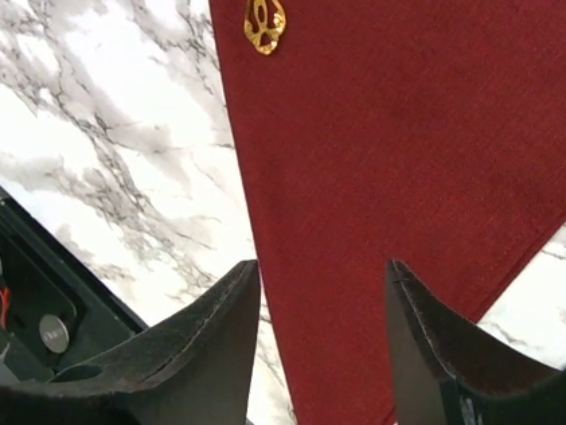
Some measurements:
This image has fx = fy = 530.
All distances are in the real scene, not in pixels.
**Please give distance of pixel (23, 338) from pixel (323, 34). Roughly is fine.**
0.34 metres

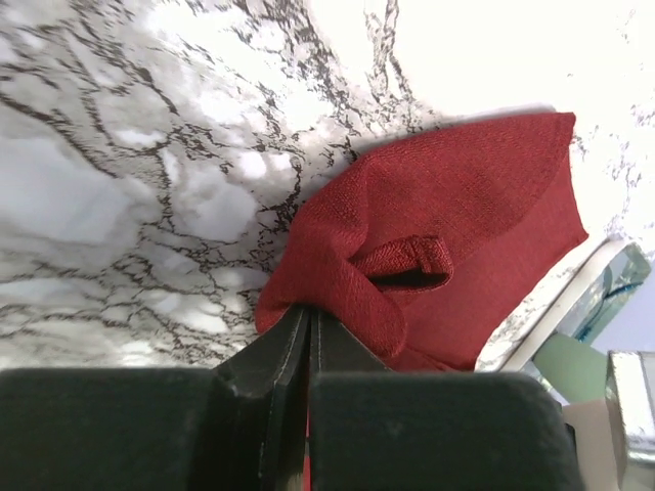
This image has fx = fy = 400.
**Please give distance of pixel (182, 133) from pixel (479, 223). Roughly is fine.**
0.14 metres

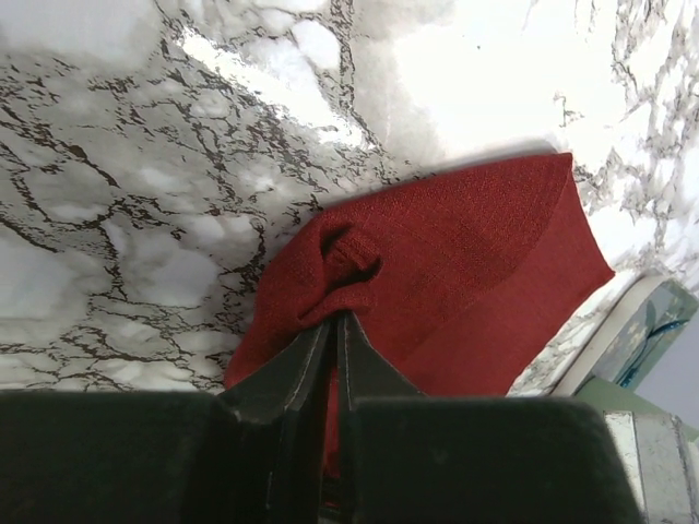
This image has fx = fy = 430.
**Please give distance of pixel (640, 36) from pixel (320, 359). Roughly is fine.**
0.23 metres

